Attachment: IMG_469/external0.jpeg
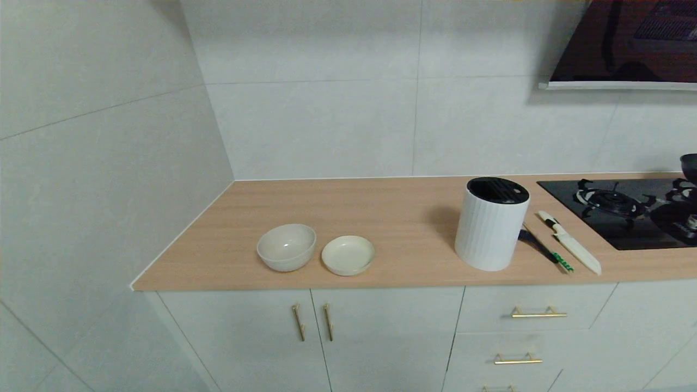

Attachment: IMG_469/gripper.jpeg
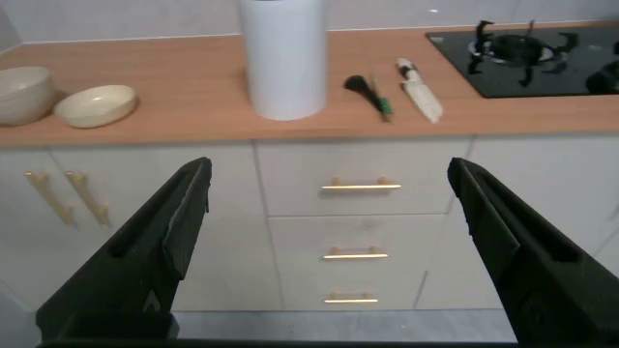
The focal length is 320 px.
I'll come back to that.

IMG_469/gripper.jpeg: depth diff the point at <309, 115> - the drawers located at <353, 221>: -144 millimeters
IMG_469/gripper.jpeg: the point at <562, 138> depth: 543 millimeters
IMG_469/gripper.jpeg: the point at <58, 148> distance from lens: 557 millimeters
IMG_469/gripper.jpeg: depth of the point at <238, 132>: 517 millimeters
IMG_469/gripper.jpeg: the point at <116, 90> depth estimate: 610 millimeters
